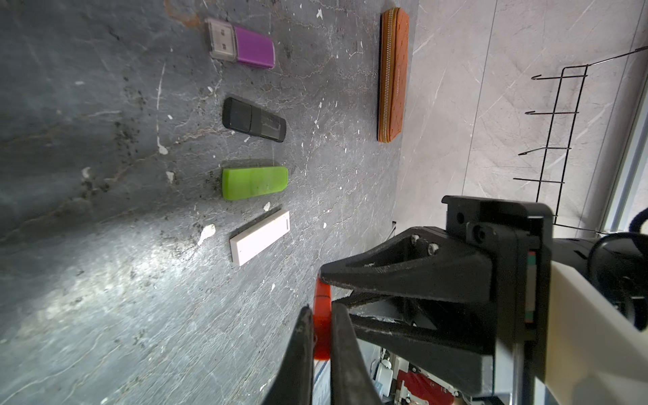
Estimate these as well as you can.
In a camera coordinate system whose z axis points into the scene, would the purple usb drive sit at a higher z than the brown leather wallet? -> no
Does `assert z(the purple usb drive) >= z(the brown leather wallet)` pass, with z the distance along the camera's optical axis? -> no
If a reach ended at the purple usb drive instead of the brown leather wallet, which way must the arm go to fix it, right or left? -> right
Would it be a mistake to describe the brown leather wallet as being to the right of the purple usb drive in this photo? -> no
